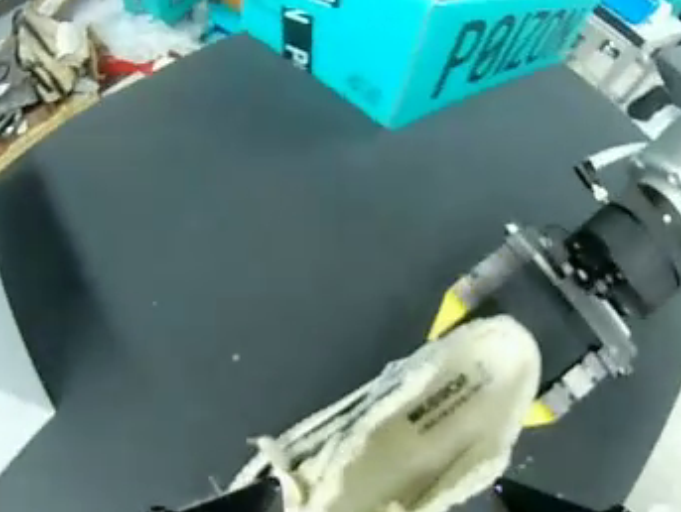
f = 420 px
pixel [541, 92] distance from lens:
0.548 m
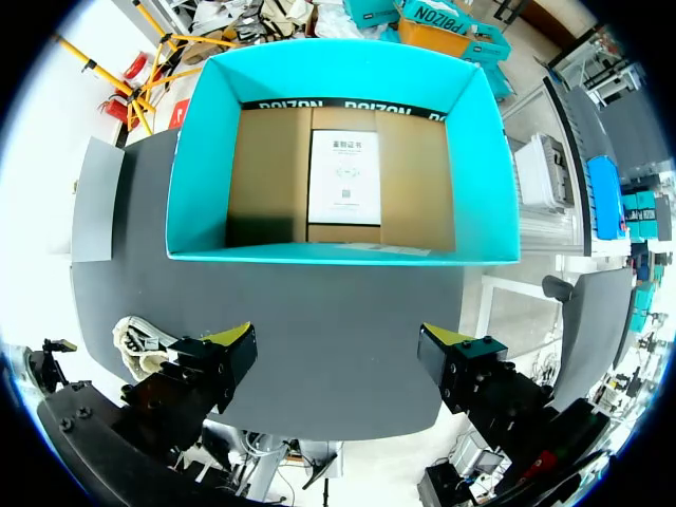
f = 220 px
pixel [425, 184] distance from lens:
0.347 m
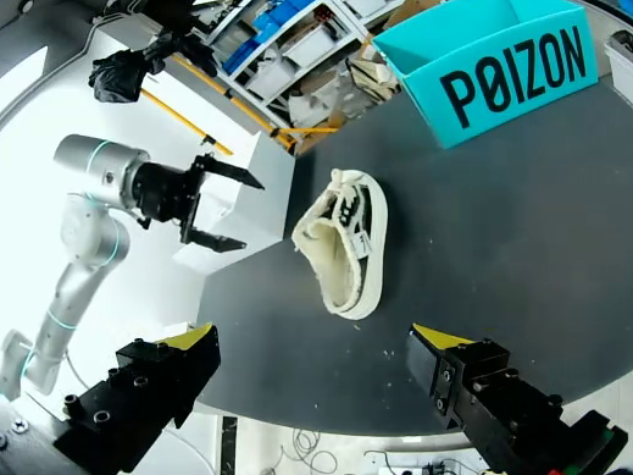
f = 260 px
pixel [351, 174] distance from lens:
0.428 m
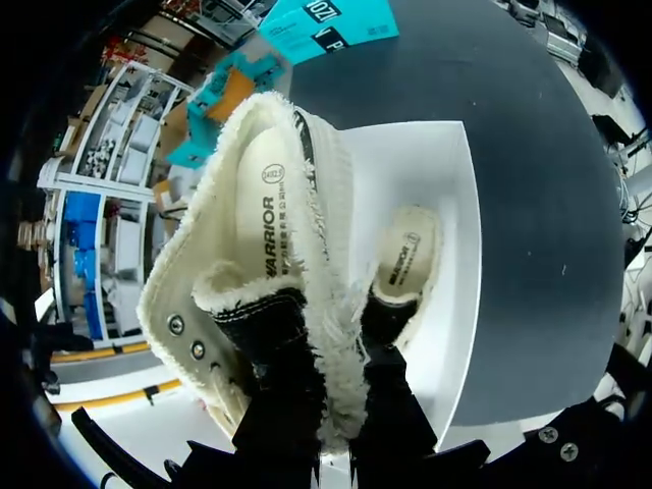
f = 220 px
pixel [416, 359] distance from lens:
0.261 m
